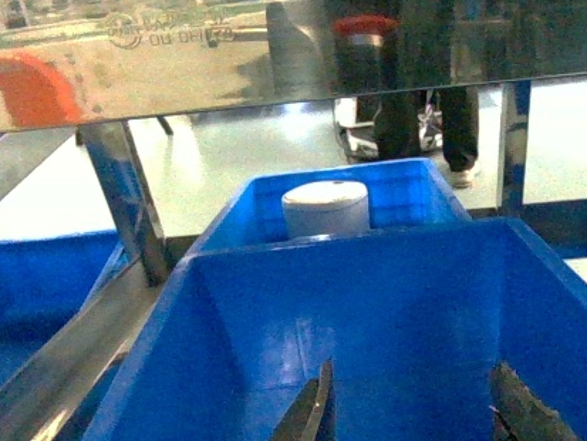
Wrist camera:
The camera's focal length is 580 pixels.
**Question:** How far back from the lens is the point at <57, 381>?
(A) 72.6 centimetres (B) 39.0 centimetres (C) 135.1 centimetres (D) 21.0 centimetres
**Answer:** A

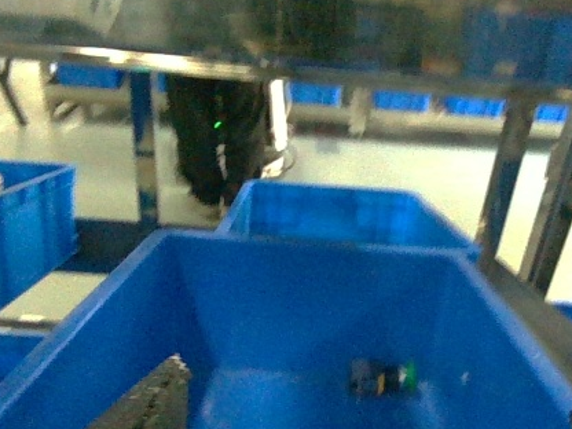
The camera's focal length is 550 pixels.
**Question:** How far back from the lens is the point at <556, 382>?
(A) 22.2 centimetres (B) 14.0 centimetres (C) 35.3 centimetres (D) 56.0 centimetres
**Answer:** C

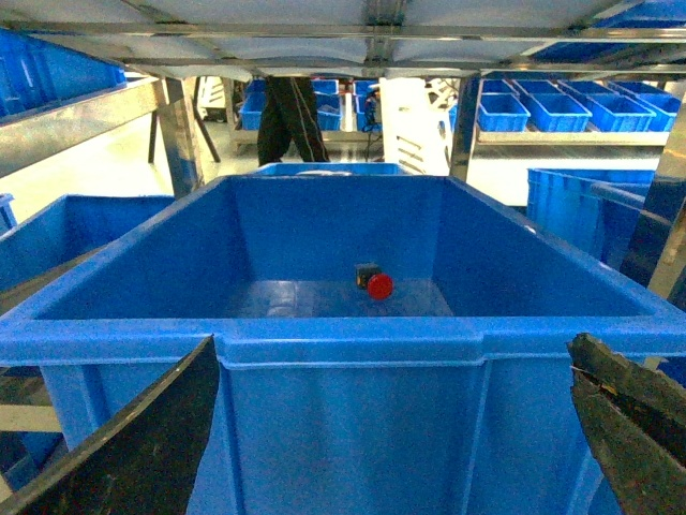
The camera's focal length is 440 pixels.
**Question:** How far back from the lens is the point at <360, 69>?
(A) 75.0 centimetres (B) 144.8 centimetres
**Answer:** A

